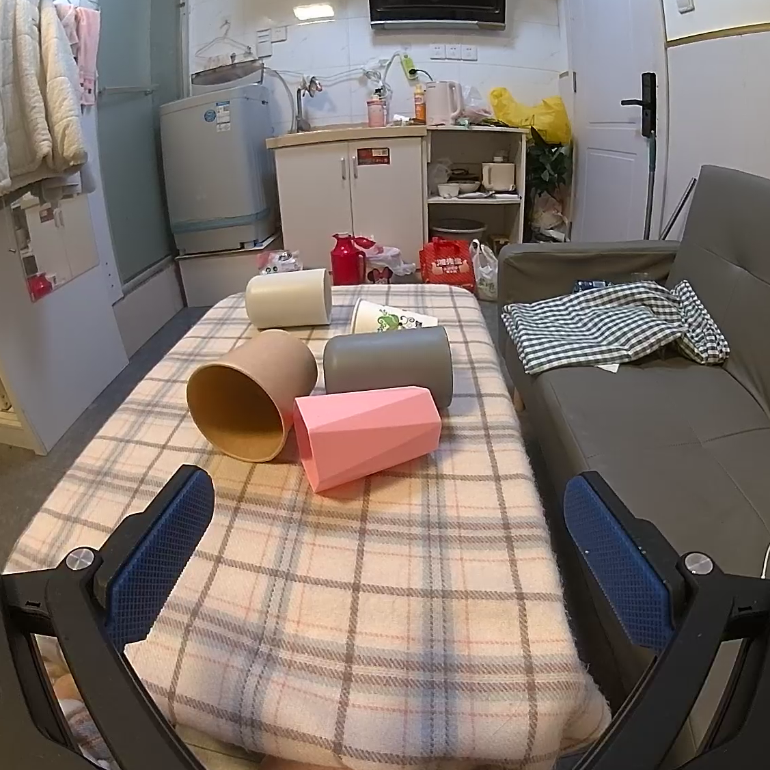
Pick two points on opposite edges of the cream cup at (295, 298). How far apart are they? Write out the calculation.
Real size ≈ 11.0 cm
Edge pixels: (244, 303), (332, 296)
Apparent size = √((332 − 244)² + (303 − 296)²) = 88 px
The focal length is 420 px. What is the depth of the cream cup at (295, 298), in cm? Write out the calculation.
Distance = focal length × real size ÷ apparent size = 420 × 11.0 ÷ 88 = 52.5 cm
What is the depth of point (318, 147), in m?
1.76
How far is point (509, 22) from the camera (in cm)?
173.5
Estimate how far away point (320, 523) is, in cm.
25.9
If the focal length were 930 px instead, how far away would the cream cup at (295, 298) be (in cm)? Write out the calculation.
Distance = focal length × real size ÷ apparent size = 930 × 11.0 ÷ 88 = 116.2 cm
